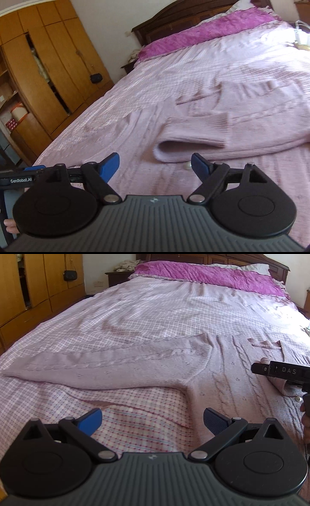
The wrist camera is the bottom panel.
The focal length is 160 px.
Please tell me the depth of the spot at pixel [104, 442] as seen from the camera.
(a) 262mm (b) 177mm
b

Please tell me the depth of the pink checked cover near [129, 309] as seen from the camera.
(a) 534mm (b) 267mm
a

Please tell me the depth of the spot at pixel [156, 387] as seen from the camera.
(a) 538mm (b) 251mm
b

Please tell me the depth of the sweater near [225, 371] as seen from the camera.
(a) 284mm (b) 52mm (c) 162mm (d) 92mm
a

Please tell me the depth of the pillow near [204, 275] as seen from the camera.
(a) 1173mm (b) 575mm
a

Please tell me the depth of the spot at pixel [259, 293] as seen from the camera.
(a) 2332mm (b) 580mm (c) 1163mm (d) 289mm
c

